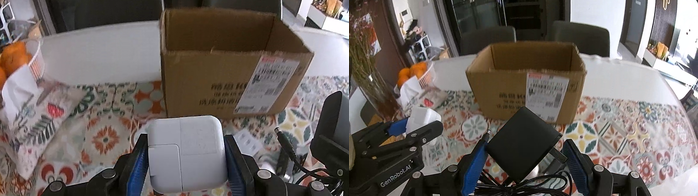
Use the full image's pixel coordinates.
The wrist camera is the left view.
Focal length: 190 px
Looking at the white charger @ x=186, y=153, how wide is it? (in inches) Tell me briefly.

The white charger @ x=186, y=153 has a width of 1.6 in.

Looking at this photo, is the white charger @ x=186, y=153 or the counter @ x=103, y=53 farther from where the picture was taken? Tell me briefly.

Of the two, the white charger @ x=186, y=153 and the counter @ x=103, y=53, the farther is the counter.

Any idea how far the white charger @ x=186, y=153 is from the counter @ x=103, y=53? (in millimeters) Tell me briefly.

The distance from the white charger @ x=186, y=153 to the counter @ x=103, y=53 is 474 mm.

